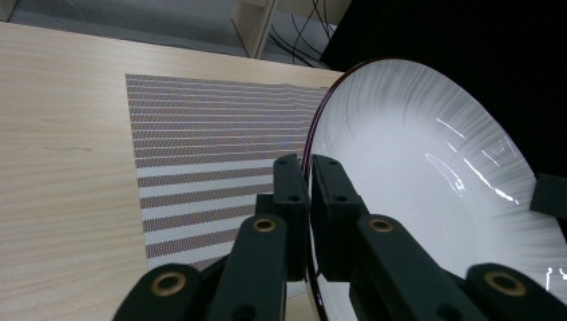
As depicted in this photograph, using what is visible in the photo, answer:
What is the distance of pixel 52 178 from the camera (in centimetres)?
23.9

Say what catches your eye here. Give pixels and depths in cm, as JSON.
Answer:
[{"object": "plate", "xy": [428, 174], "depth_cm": 18.6}, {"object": "tabletop", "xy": [60, 134], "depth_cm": 26.8}]

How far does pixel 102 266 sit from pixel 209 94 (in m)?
0.244

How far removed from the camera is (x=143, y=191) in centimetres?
26.0

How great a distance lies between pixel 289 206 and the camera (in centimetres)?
7.6

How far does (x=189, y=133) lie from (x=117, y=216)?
0.122 m

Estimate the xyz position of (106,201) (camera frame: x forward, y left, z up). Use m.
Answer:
(0.242, 0.149, -0.034)

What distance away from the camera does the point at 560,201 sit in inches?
6.70

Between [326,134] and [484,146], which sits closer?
[326,134]

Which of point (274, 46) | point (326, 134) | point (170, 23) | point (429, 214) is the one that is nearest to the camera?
point (326, 134)

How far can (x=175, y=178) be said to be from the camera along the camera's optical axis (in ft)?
0.922

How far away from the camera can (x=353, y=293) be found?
2.81 inches

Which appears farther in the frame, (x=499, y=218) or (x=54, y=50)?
(x=54, y=50)

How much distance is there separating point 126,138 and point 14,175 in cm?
9.1

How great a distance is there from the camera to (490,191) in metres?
0.189

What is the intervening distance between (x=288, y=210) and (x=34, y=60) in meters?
0.384

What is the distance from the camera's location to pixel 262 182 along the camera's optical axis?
317 millimetres

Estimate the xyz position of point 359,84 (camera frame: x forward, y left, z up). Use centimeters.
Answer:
(16.5, -4.3, 4.3)
